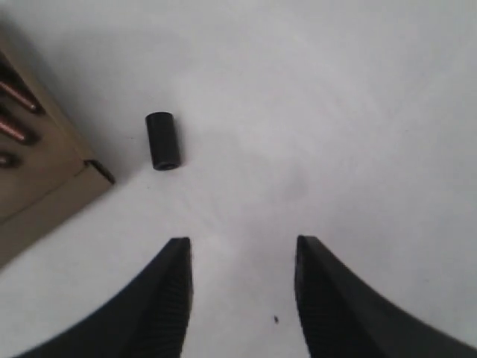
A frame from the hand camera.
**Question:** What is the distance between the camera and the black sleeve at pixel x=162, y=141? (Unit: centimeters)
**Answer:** 24.9 centimeters

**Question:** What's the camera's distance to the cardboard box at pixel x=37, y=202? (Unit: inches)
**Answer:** 8.0 inches

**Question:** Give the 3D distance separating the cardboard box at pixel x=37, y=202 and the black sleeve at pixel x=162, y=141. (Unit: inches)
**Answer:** 3.3 inches

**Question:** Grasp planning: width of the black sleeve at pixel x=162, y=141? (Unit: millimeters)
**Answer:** 20 millimeters

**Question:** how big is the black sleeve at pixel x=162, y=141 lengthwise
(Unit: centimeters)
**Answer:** 4.0 centimeters

